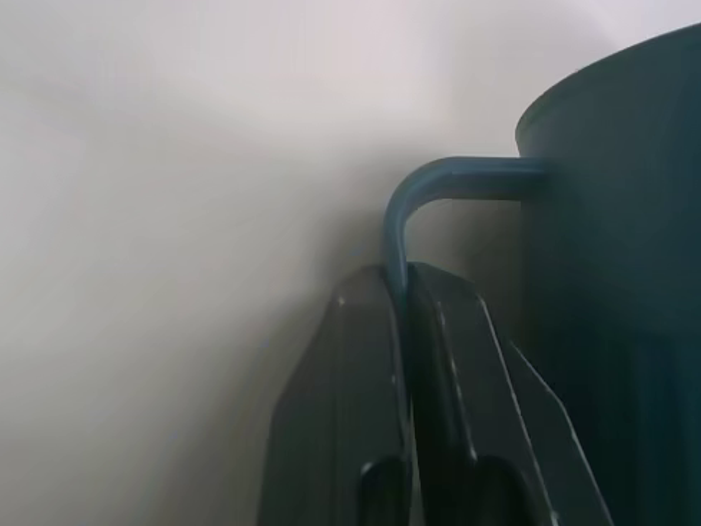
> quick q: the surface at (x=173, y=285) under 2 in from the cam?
nope
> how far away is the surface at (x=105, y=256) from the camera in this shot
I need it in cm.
Estimated at 9.1 cm.
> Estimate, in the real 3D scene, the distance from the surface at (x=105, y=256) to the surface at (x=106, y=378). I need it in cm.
The distance is about 1.9 cm.
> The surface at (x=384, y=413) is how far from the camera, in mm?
Roughly 62 mm from the viewpoint.
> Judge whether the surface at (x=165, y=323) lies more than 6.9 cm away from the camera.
yep
